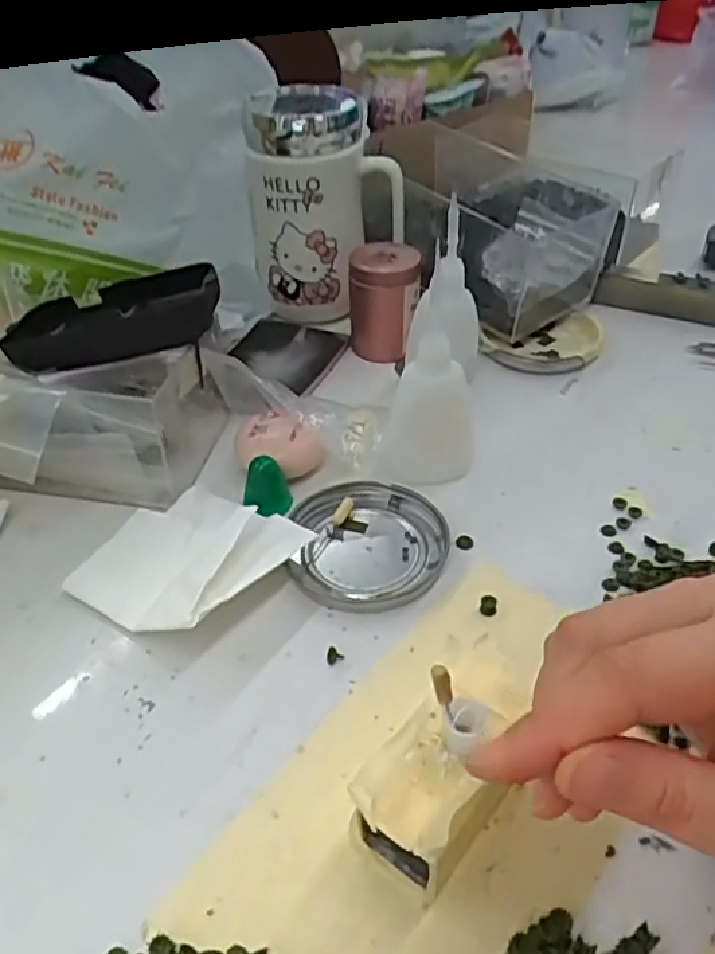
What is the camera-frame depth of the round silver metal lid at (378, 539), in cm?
36.7
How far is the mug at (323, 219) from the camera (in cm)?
50.5
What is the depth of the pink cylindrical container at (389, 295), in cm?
48.5
